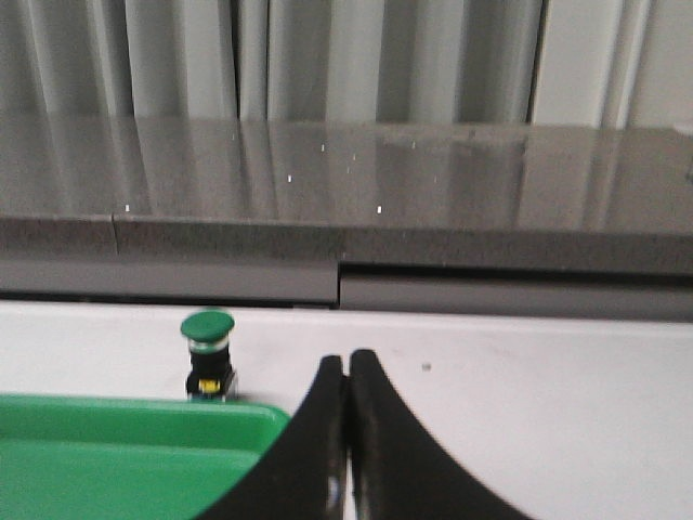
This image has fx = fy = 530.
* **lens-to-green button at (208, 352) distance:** 38.0 cm
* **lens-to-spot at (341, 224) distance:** 52.0 cm
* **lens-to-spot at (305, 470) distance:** 7.1 cm
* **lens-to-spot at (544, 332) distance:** 52.9 cm
